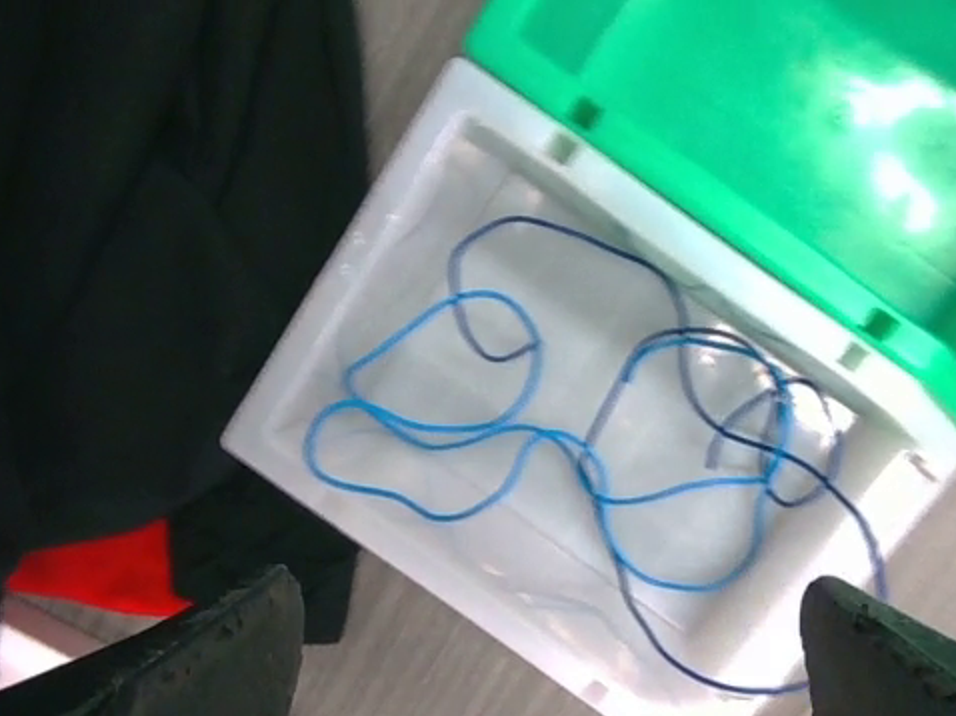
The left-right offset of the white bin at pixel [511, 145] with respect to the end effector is 0.01 m to the left.
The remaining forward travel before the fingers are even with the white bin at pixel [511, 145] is 0.12 m.
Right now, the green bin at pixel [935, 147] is 0.21 m from the gripper tips.
